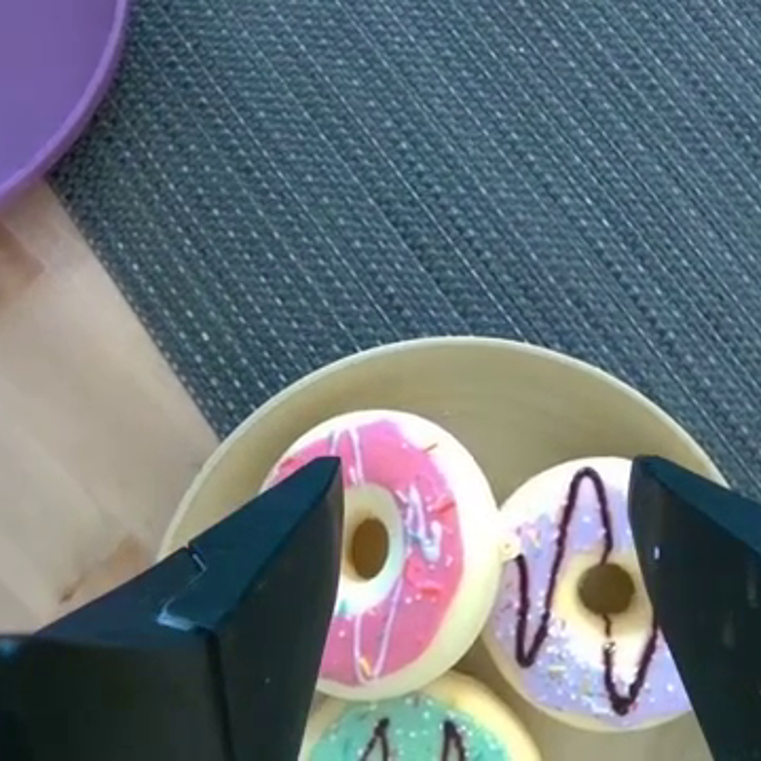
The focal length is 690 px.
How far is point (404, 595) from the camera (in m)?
0.187
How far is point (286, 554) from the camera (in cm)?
7.4
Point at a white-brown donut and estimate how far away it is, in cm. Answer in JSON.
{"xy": [588, 592], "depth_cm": 21.0}
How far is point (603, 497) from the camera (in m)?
0.206
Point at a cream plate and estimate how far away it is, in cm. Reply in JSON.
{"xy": [461, 368], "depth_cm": 22.8}
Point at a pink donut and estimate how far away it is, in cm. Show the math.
Pixel: (379, 537)
Edges: (361, 413), (429, 682)
Apparent size = sqrt((429 - 361)**2 + (682 - 413)**2) = 277 px
True size ~ 7.8 cm
Distance from the camera = focal length * true size / apparent size = 690 * 7.8 / 277 = 19.4 cm
